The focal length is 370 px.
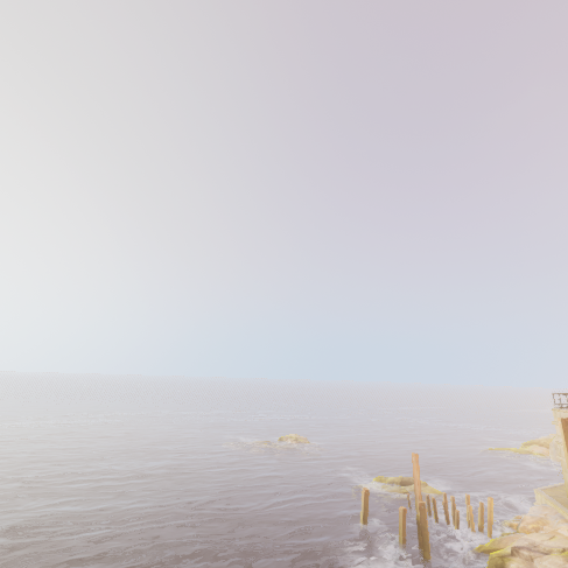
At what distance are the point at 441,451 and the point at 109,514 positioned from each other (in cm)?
5028

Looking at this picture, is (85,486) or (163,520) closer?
(163,520)

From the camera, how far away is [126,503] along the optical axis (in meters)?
32.9

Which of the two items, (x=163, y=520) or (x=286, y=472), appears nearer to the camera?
(x=163, y=520)

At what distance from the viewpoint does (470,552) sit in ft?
80.1

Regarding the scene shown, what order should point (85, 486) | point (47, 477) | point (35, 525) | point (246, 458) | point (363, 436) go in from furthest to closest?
1. point (363, 436)
2. point (246, 458)
3. point (47, 477)
4. point (85, 486)
5. point (35, 525)

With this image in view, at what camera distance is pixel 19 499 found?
1285 inches

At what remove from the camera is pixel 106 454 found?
51.2 meters

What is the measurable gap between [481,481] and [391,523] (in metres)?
19.9

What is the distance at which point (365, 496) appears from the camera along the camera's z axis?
2728cm

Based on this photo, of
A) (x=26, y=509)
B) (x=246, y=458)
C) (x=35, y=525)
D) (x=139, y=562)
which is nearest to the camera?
(x=139, y=562)

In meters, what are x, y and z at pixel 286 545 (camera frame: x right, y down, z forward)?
(0.06, 16.95, 26.21)

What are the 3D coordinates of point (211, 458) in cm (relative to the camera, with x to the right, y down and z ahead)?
(-960, 2251, 5082)

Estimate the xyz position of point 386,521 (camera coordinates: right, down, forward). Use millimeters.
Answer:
(7885, 18292, 31128)

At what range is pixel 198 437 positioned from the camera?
219ft

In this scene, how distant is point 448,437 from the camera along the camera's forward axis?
77297 mm

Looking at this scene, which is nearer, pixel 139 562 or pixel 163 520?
pixel 139 562

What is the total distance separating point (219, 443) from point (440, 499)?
36909mm

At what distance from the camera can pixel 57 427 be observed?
2863 inches

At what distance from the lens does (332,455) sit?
184 ft

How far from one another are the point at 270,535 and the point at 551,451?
45.1 m

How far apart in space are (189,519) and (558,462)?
48.2 m

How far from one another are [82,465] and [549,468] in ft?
194
